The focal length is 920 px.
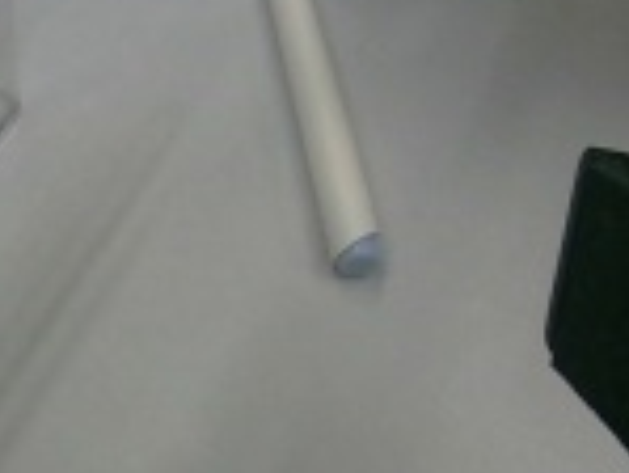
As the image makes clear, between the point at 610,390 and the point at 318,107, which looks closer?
the point at 610,390

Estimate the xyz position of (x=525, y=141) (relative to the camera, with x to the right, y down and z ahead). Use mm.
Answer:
(56, -26, 267)

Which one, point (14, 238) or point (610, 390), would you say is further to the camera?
point (14, 238)

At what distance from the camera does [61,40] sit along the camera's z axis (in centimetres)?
25.9

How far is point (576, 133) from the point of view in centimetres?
27.2

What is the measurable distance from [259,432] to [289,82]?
10.3 cm

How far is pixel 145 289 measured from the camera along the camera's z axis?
21.5 cm

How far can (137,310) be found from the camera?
21.1 centimetres

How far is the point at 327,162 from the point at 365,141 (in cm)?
2.5

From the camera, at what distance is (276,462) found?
7.73 inches

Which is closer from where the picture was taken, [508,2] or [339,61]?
[339,61]

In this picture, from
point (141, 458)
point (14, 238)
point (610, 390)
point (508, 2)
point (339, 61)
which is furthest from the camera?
point (508, 2)

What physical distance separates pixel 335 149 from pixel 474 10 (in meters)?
0.088

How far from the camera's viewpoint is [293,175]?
0.245 m

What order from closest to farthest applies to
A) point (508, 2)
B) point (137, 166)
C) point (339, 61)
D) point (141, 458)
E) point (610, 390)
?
point (610, 390) < point (141, 458) < point (137, 166) < point (339, 61) < point (508, 2)

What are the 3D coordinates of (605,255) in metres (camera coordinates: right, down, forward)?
(0.029, 0.002, 0.100)

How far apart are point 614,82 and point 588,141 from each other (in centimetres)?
2.7

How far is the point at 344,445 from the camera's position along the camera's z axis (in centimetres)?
20.2

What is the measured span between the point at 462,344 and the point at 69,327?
9.1 cm

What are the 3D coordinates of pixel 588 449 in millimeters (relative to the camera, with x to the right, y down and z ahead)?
(58, 46, 213)

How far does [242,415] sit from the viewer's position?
0.659 ft

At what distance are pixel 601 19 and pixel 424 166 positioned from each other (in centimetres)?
9.1

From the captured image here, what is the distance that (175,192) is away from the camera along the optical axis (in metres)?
0.234
